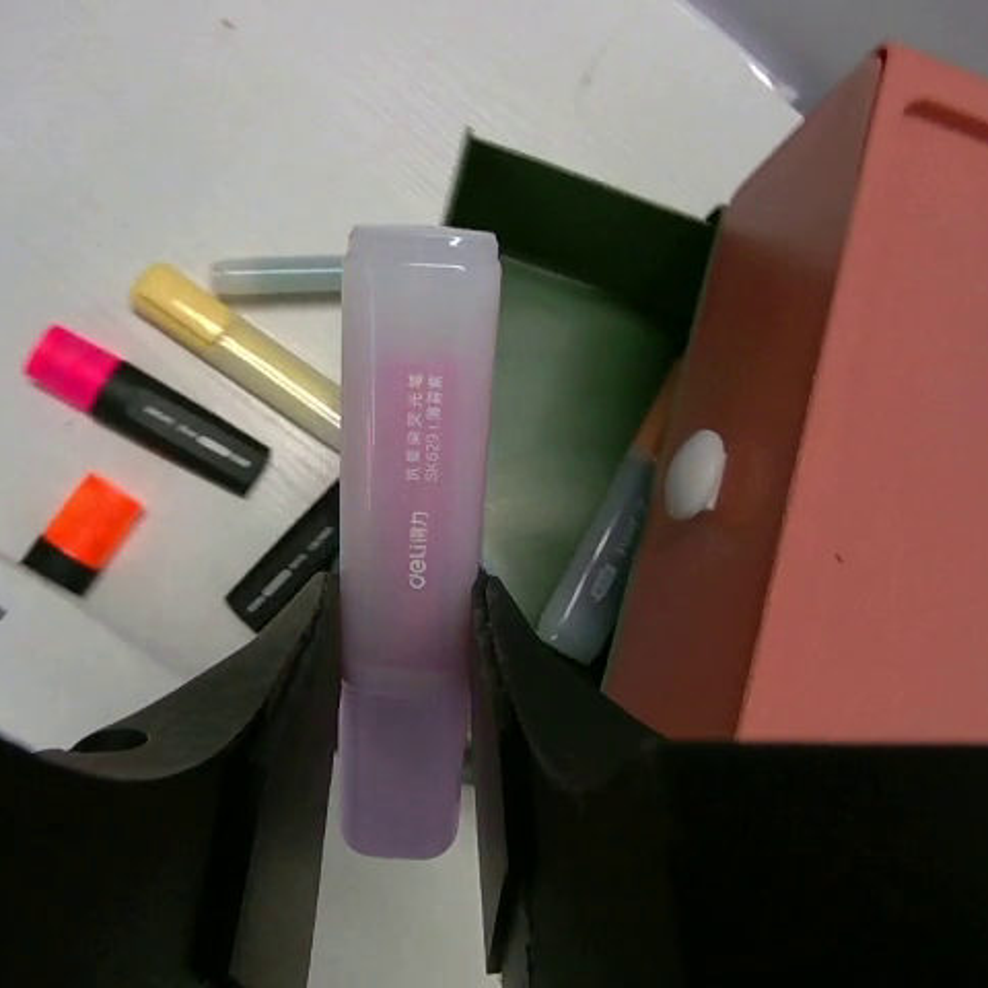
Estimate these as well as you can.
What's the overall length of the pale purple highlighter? 4.4 inches
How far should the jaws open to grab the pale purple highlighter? 0.9 inches
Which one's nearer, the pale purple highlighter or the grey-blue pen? the pale purple highlighter
